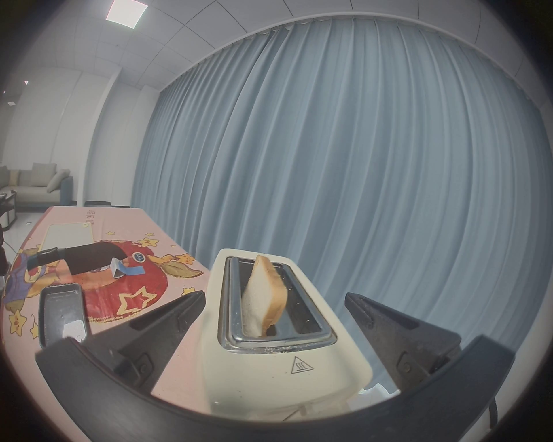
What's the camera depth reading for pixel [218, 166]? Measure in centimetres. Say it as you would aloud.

one hundred four centimetres

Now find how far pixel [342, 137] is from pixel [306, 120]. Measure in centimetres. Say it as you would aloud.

twenty-three centimetres

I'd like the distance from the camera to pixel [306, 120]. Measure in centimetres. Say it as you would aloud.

seventy-four centimetres

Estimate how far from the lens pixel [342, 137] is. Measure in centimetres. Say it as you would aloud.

sixty-eight centimetres

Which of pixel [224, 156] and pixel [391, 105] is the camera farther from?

pixel [224, 156]

